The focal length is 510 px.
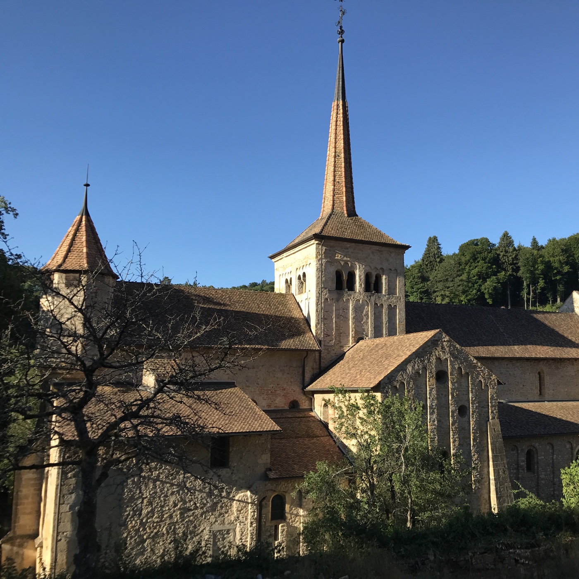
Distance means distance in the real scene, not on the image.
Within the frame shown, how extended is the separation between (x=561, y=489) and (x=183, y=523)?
717 inches

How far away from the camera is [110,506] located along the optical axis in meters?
15.2

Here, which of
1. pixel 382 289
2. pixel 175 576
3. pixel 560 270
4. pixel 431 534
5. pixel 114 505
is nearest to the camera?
pixel 175 576

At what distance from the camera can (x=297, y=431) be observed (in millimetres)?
20312

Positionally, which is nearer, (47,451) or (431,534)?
(431,534)

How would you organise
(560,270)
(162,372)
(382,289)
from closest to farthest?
1. (162,372)
2. (382,289)
3. (560,270)

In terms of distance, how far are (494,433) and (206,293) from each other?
1357 cm

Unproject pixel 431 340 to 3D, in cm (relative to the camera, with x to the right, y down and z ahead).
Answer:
(553, 200, 1988)

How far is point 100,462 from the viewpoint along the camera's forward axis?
15.2 m

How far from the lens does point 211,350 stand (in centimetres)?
2100

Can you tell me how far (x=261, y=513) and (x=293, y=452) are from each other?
8.32 feet

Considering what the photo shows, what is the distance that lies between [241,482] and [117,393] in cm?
504

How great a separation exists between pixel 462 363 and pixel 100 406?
44.3 ft

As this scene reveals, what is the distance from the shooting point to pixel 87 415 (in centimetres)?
1182

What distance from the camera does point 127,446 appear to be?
48.4 feet

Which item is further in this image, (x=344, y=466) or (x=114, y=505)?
(x=344, y=466)

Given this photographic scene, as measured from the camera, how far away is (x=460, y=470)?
17.4 m

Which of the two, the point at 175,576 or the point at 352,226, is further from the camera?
the point at 352,226

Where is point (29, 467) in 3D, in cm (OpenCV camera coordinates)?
(-525, 359, 1031)

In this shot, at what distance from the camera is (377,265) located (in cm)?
2631

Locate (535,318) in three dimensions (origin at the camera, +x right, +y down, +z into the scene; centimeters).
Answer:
(1457, 173, 3025)

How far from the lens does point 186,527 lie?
15.9 metres

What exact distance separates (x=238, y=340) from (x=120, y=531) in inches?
331
